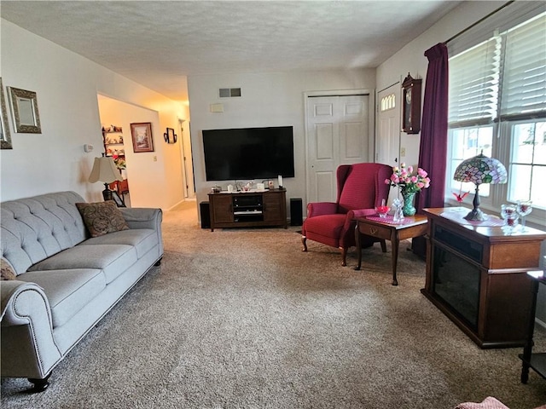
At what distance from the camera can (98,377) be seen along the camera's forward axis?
1.88 m

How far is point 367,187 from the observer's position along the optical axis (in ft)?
12.5

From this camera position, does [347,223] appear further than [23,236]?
Yes

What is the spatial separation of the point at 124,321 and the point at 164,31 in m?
2.71

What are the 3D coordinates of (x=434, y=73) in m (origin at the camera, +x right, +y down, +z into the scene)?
(1.59, -1.29, 3.20)

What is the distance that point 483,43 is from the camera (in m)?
2.64

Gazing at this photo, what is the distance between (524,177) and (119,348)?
10.0ft

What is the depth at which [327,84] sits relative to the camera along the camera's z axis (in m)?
5.29

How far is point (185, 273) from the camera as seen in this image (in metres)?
3.40

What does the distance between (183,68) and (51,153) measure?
2228mm

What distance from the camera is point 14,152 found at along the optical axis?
2852 mm

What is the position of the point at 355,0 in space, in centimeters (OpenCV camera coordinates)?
(68, -170, 271)

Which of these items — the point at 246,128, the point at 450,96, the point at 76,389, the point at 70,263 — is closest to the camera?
the point at 76,389

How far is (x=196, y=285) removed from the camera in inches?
123

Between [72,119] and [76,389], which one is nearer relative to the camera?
[76,389]

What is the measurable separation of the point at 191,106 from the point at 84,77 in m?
1.65

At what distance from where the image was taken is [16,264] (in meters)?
2.29

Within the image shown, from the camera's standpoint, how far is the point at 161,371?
6.28ft

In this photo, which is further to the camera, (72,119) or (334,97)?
(334,97)

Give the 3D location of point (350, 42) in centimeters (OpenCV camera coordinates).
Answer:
(91, -191, 382)

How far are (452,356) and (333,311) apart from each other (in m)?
0.84

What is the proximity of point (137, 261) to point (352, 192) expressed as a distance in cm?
250

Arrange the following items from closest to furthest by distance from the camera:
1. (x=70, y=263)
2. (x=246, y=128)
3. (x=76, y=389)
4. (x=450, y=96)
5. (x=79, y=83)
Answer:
(x=76, y=389) < (x=70, y=263) < (x=450, y=96) < (x=79, y=83) < (x=246, y=128)
